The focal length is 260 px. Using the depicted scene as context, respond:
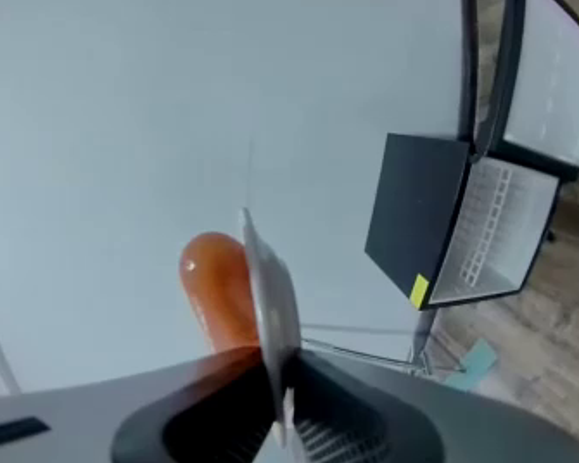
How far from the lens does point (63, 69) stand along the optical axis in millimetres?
595

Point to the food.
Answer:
(218, 285)

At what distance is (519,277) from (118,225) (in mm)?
1337

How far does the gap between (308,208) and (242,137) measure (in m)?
0.318

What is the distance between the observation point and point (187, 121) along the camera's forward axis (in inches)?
28.75

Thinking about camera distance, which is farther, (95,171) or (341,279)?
(341,279)

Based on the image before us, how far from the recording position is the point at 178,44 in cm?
65.2

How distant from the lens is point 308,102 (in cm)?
77.3

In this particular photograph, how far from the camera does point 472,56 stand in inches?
31.38

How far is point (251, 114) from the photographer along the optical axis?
75.7 cm

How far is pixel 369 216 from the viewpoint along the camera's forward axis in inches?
36.37

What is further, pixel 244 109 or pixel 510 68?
pixel 244 109

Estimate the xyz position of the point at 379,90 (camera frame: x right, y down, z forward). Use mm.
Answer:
(309, -478, 794)

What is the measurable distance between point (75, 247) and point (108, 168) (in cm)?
31.8

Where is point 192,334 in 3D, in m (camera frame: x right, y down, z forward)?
(-0.371, 0.401, 0.948)

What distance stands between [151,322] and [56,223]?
49.8 centimetres

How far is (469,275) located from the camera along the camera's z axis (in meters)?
0.693

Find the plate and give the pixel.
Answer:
(270, 301)
